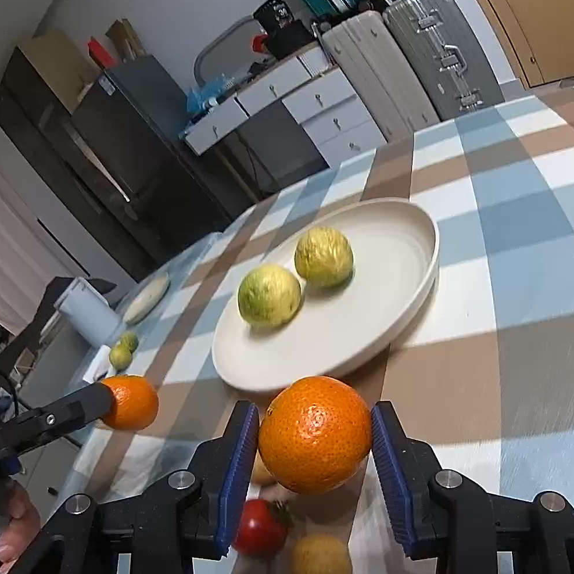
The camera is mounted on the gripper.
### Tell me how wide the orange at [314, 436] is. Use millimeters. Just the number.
38

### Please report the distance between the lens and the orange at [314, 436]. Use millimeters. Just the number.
101

